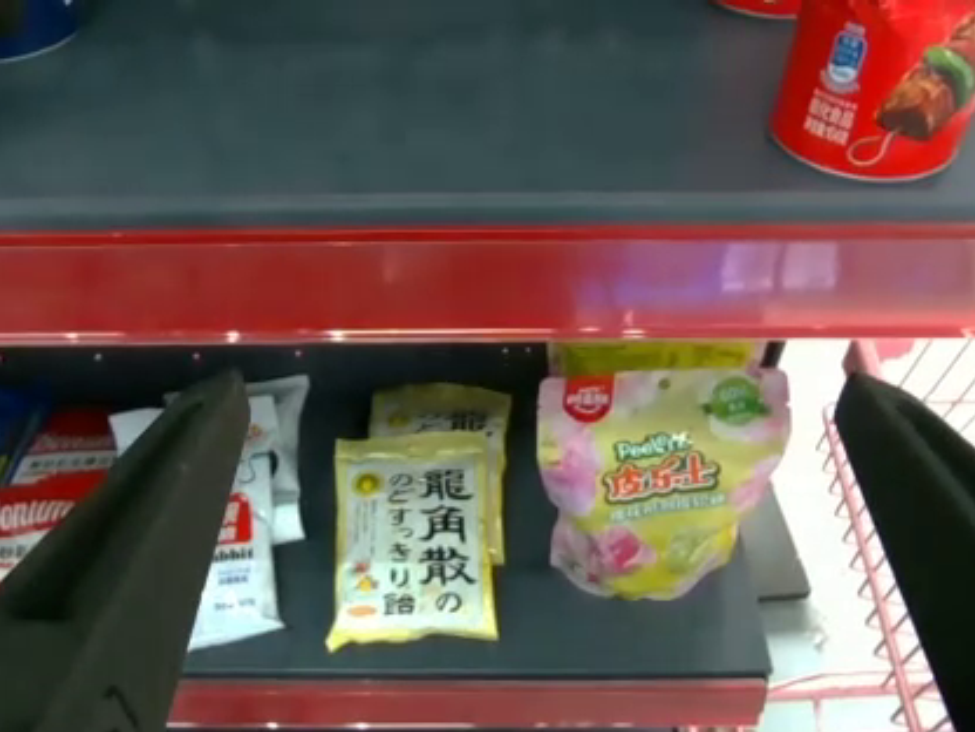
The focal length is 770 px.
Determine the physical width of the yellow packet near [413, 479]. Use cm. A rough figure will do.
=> ~12 centimetres
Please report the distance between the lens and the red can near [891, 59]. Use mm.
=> ~249 millimetres
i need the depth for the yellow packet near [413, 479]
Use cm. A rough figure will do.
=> ~67 centimetres
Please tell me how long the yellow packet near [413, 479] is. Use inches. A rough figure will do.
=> ~7 inches
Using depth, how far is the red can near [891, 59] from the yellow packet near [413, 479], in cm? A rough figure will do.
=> ~49 centimetres
